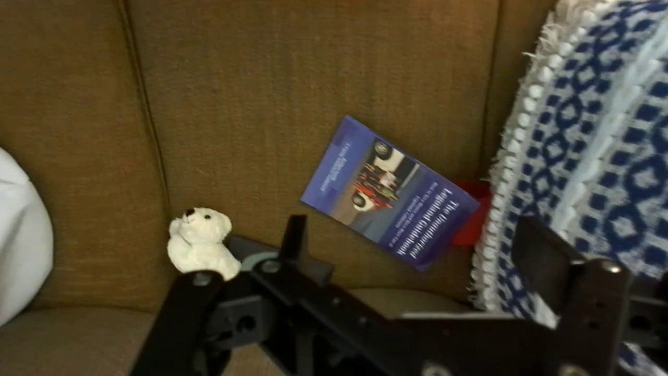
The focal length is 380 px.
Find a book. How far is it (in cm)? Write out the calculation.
Pixel: (389, 194)
Edges: (323, 156), (450, 237)
Size in pixels = √((450 - 323)² + (237 - 156)²) = 151 px
Actual size ≈ 22.9 cm
Distance from the camera = focal length × actual size / size in pixels = 380 × 22.9 / 151 = 57.6 cm
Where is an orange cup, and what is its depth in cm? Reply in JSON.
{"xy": [473, 221], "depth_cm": 56.7}
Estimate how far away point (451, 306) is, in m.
0.64
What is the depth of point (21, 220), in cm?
61.2
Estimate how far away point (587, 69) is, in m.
0.42
